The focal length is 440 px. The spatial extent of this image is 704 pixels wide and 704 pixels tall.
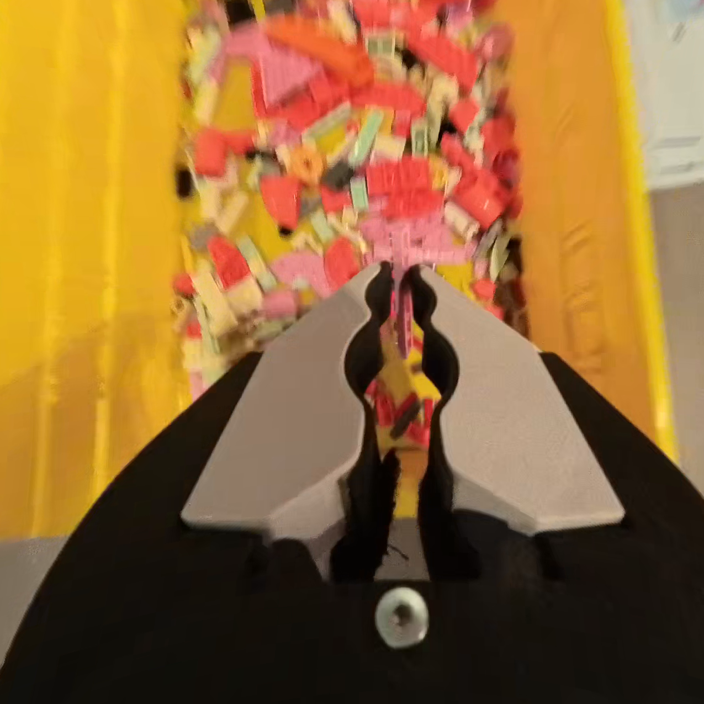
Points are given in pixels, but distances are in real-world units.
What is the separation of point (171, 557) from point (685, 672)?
6.2cm

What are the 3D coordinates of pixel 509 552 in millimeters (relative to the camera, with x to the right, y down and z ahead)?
(23, 28, 62)

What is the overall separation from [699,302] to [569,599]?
0.748ft

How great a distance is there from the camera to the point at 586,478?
0.07 m

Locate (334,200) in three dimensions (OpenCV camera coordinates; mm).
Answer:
(-7, -82, 231)

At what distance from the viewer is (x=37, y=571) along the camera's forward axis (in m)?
0.26

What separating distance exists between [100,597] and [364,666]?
0.114ft

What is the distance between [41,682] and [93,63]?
225 mm

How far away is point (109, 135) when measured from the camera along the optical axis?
0.20 metres

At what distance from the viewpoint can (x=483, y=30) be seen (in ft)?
0.74

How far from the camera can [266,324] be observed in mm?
235

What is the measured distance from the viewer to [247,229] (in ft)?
0.81

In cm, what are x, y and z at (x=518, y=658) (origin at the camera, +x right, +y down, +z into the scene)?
(1.8, 3.2, 4.8)

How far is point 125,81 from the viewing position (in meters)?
0.21

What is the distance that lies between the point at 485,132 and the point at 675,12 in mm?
137

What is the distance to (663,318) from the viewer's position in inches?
8.30

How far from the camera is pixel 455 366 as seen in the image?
0.09 meters
